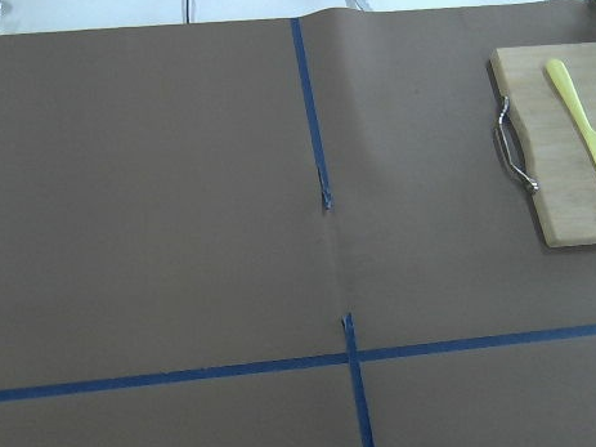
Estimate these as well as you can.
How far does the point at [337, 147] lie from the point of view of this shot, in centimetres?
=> That's 63.2 cm.
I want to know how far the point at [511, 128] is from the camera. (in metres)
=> Around 0.657 m.
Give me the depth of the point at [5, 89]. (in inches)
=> The depth is 24.4 in.
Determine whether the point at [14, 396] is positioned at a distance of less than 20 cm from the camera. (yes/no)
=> no
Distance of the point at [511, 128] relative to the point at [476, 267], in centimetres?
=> Looks like 16.7 cm.
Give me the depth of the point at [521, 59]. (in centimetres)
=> The point at [521, 59] sits about 68.2 cm away.
